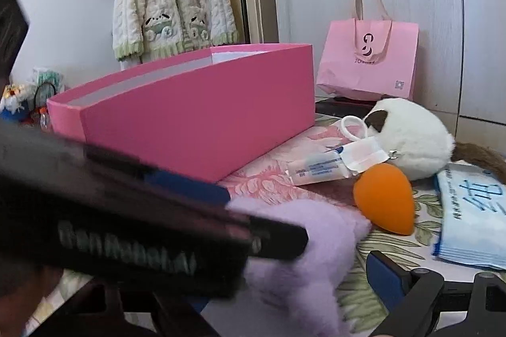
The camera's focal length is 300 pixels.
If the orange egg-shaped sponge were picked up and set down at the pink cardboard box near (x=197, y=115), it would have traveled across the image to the left.
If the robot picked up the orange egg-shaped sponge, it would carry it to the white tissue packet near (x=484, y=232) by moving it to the right in the frame.
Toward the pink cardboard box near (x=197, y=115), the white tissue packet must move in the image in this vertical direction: up.
